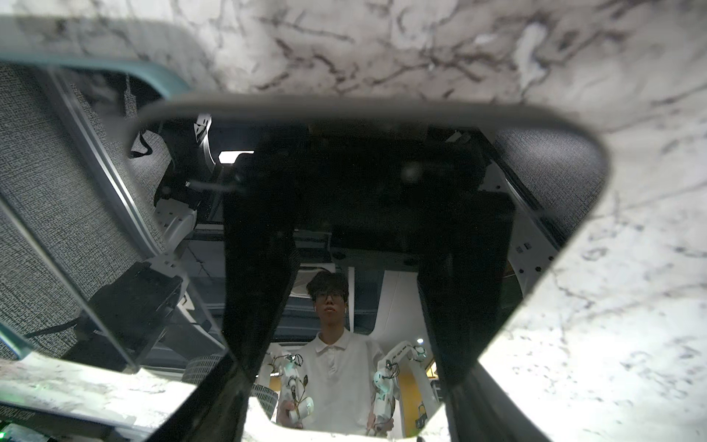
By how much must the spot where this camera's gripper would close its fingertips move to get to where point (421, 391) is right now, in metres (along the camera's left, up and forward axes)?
(-0.034, -0.021, 0.011)

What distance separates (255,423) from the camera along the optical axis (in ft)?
0.259

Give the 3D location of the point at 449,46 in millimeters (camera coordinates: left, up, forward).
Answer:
(-22, 32, 50)

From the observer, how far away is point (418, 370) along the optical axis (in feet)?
0.340

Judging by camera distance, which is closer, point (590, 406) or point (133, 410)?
point (590, 406)

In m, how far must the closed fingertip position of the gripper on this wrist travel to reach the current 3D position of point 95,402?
0.246

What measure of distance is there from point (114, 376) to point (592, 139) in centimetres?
26.5

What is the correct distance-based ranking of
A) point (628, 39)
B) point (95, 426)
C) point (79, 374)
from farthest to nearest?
point (95, 426)
point (79, 374)
point (628, 39)

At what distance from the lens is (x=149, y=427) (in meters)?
0.216

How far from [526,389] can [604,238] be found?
79 mm

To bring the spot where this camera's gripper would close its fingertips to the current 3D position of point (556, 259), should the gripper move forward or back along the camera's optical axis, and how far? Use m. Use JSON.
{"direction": "back", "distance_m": 0.022}

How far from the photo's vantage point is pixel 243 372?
69 millimetres

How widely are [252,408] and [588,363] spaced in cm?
12.3

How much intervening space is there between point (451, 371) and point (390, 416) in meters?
0.065

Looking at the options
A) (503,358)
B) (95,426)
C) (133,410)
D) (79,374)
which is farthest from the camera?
(95,426)

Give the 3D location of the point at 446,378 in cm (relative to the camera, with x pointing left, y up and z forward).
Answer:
(-2.9, -4.4, 6.9)

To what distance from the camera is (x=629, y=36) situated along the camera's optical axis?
0.150ft

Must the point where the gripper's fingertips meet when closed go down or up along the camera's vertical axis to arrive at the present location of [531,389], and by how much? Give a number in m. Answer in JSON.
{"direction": "down", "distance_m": 0.022}

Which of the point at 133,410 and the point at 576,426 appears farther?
the point at 133,410

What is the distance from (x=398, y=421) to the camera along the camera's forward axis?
0.112 meters

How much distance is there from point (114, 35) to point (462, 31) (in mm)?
78

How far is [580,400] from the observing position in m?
0.107

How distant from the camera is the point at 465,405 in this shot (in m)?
0.062

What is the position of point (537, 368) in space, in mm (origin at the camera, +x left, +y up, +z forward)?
(-78, -59, 100)

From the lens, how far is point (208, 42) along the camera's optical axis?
0.184ft

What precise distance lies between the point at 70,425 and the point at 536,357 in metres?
0.375

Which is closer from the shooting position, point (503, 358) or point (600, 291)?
point (600, 291)
